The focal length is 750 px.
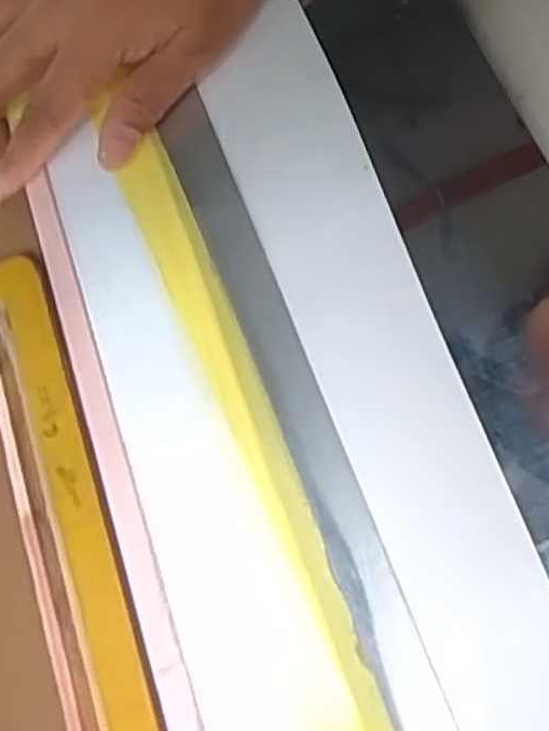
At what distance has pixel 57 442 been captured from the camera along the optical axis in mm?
311

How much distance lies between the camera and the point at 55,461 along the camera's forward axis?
311 mm

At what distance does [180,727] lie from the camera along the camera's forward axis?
0.972 ft

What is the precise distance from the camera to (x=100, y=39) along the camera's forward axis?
0.959 ft

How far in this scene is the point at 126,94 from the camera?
11.76 inches

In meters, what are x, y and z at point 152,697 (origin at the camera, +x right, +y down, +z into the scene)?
(-0.036, 0.099, 0.294)

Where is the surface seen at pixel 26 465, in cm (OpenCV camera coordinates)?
(-8.8, 2.9, 31.6)

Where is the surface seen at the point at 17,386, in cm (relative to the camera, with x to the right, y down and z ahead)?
(-9.6, 0.2, 31.9)

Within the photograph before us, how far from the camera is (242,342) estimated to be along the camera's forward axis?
0.306 metres

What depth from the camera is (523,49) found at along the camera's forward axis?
0.979ft

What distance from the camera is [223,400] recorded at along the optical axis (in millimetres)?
303

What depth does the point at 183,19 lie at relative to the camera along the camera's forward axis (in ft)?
0.949
